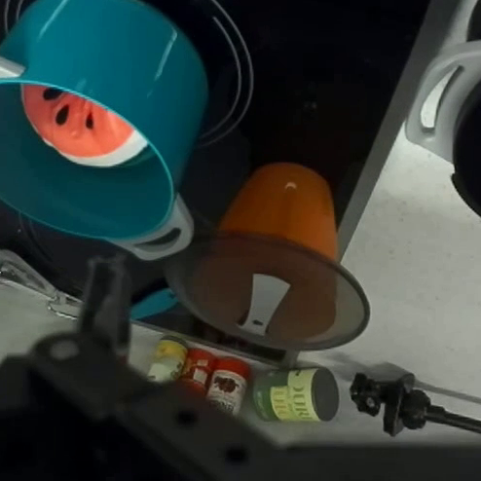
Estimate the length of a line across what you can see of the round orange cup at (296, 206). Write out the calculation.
Physical size ≈ 5.7 cm
Opposite edges: (239, 191), (335, 217)
Apparent size = √((335 − 239)² + (217 − 191)²) = 99 px
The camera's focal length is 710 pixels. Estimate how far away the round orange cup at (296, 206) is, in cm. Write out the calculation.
Depth = focal length × physical size ÷ apparent size = 710 × 5.7 ÷ 99 = 40.9 cm
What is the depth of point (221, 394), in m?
0.63
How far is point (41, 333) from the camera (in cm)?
69.1
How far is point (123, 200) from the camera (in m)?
0.39
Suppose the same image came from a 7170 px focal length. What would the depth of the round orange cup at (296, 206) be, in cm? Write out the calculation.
Depth = focal length × physical size ÷ apparent size = 7170 × 5.7 ÷ 99 = 412.8 cm
